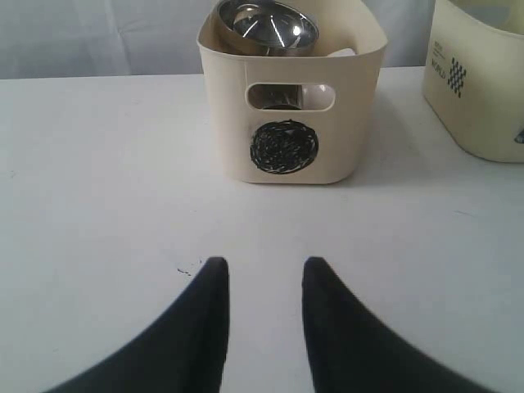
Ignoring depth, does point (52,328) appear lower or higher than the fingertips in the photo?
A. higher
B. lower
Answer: B. lower
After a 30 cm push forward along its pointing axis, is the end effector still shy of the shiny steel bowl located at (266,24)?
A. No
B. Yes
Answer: B. Yes
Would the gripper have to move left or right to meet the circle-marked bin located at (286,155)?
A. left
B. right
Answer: B. right
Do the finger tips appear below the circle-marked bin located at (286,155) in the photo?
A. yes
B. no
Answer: A. yes
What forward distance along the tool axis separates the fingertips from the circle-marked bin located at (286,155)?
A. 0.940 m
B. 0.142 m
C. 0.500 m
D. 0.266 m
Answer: D. 0.266 m
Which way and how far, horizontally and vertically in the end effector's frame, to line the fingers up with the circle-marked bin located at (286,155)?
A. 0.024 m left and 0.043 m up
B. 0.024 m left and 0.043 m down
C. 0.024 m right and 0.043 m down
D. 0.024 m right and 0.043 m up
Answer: C. 0.024 m right and 0.043 m down
